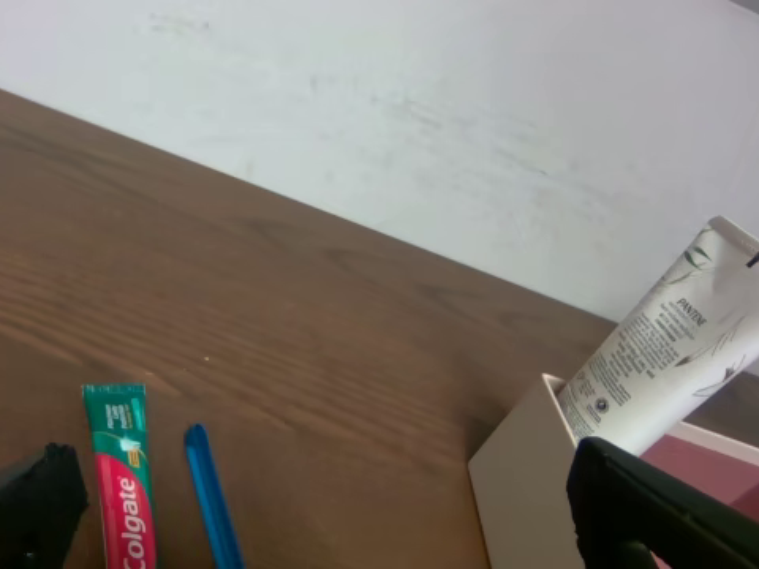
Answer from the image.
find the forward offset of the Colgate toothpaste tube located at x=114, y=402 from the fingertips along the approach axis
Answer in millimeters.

155 millimeters forward.

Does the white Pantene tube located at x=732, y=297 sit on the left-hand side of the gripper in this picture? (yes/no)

no

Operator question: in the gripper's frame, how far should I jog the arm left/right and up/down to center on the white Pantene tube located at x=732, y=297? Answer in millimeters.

Move the gripper 198 millimeters right and 38 millimeters down.

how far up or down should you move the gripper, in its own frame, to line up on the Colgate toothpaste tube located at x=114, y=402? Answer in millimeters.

Shift 110 millimeters down.

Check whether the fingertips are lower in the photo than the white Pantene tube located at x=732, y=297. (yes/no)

Yes.

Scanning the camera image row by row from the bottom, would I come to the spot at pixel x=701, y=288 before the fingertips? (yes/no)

No.

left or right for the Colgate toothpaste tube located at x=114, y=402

Left, judging by the image.

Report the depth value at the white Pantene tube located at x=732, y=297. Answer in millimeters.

Around 240 millimeters.

